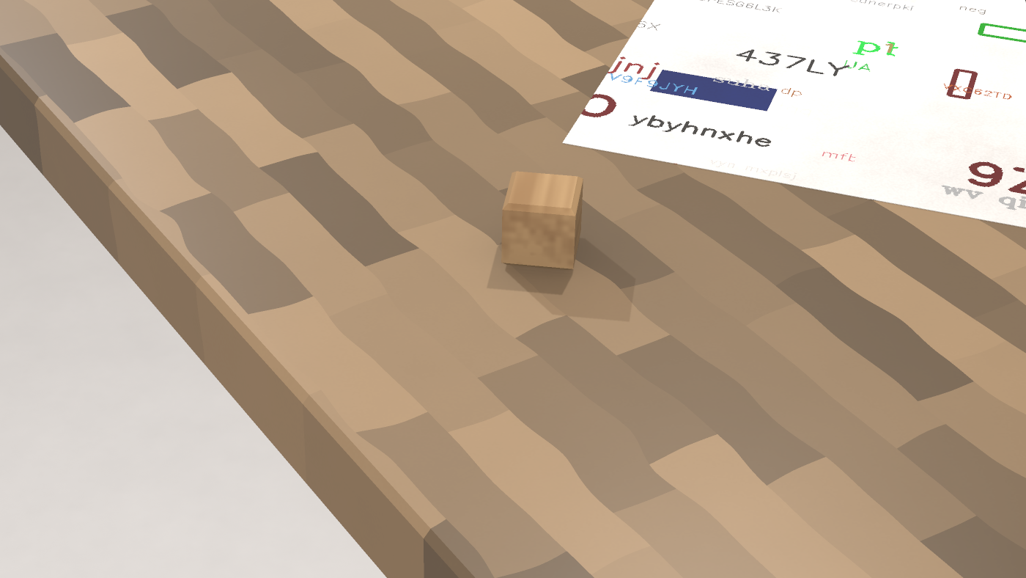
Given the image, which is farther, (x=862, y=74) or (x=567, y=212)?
(x=862, y=74)

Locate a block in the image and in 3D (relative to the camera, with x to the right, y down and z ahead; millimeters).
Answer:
[541,220], at (8, -19, 526)

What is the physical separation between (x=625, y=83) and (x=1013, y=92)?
0.125 metres

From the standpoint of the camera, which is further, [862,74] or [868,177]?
[862,74]

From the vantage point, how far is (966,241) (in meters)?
0.552

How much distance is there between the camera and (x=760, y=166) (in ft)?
1.918

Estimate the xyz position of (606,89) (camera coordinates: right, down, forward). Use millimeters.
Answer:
(30, -64, 623)

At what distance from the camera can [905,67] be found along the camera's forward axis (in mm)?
640

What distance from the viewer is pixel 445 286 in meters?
0.528

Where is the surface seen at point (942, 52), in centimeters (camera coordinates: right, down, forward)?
(14.4, -7.9, 64.9)

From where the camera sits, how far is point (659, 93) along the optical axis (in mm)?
622

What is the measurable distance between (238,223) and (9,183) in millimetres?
1775

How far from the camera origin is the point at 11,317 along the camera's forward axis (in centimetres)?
202.9

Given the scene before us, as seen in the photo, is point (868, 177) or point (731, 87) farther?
point (731, 87)

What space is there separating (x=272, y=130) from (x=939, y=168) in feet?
0.667

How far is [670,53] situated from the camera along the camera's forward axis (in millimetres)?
645

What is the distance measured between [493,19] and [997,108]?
0.171 m

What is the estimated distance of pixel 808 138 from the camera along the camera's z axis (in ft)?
1.966
